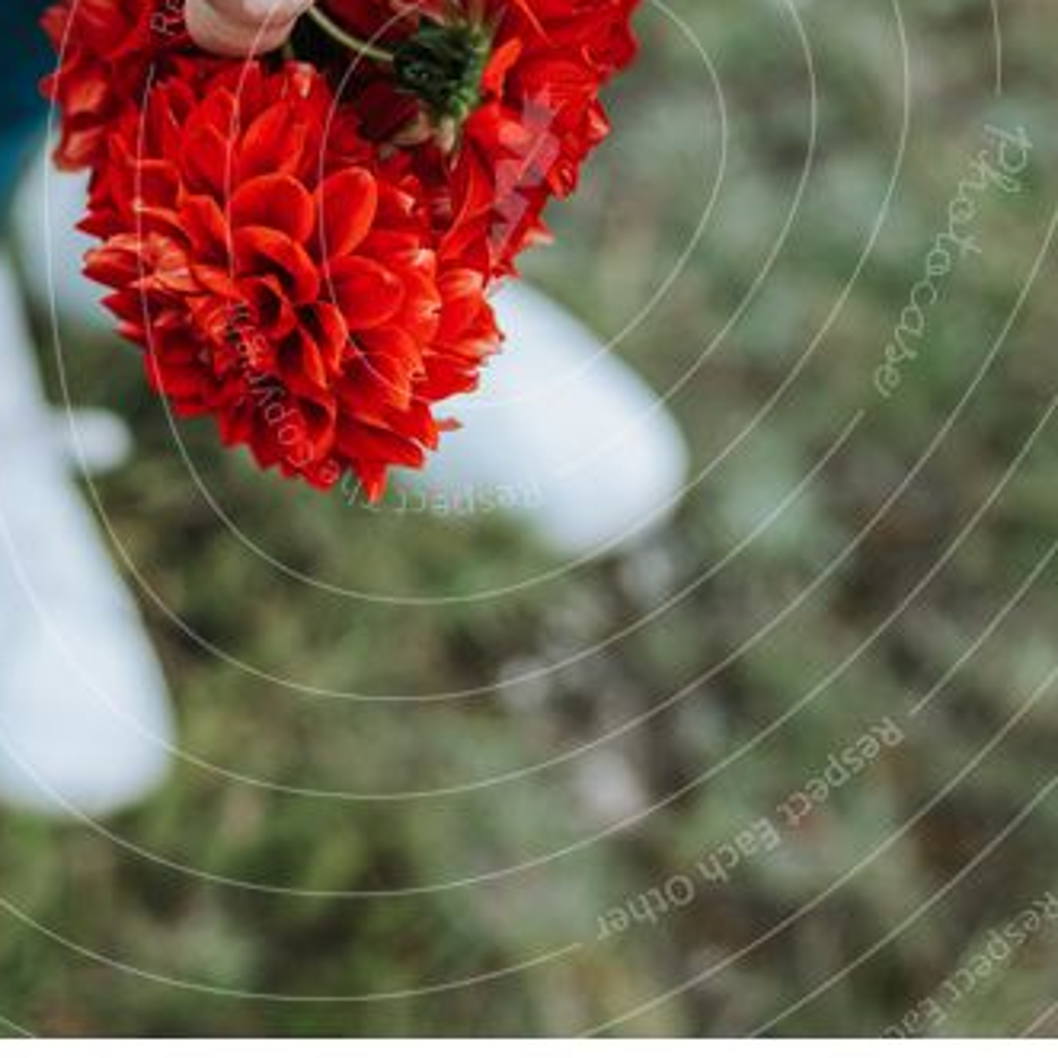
- I need the width of the white sneaker near (509, 423). [m]
- 0.089 meters
- how long is the thing, the white sneaker near (509, 423)
[m]
- 0.259 meters
- checking depth order, the red flower bouquet near (350, 161) or the white sneaker near (509, 423) nearer the camera?
- the red flower bouquet
